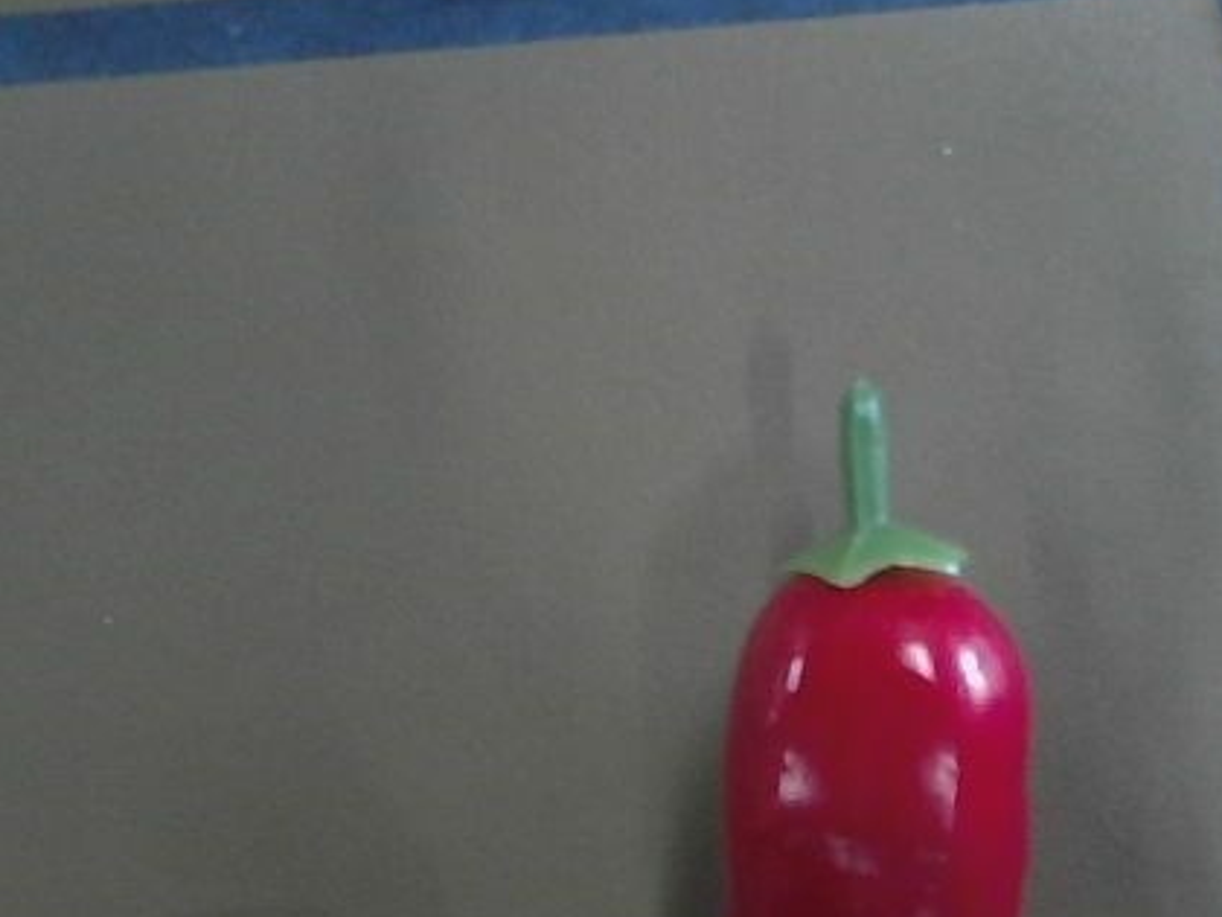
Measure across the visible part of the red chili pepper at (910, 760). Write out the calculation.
True span ≈ 3.1 cm
Opposite edges: (729, 757), (1025, 762)
Span in pixels = √((1025 − 729)² + (762 − 757)²) = 296 px
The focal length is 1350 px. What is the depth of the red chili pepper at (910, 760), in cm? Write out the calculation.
Depth = focal length × true span / span in pixels = 1350 × 3.1 / 296 = 14.1 cm
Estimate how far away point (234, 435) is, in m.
0.174
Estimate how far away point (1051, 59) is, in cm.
17.8
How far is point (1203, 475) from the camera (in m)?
0.171
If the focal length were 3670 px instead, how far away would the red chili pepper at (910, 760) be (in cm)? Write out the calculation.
Depth = focal length × true span / span in pixels = 3670 × 3.1 / 296 = 38.4 cm
